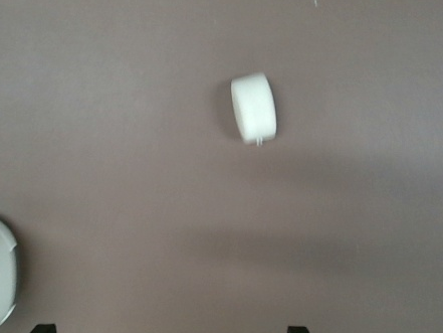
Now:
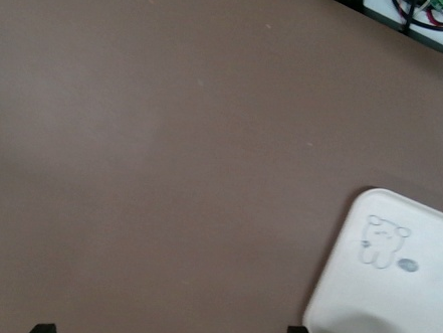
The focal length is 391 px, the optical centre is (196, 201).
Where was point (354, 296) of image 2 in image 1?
out of view
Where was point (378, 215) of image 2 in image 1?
out of view
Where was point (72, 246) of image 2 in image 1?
[214, 245]
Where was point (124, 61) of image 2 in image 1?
[210, 8]
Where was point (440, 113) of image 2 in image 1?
out of view
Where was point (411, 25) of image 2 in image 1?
out of view
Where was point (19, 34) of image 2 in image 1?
[73, 16]
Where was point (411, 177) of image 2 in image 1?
out of view
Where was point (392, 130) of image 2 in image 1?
out of view
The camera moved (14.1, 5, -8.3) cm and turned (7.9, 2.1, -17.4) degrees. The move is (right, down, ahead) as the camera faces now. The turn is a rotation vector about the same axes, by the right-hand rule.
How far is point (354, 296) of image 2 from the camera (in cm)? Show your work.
Same point in image 1: out of view, so can't triangulate
Depth by eye ≈ 51.0 cm
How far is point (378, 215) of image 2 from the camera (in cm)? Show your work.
Same point in image 1: out of view, so can't triangulate
Depth by eye ≈ 50.4 cm
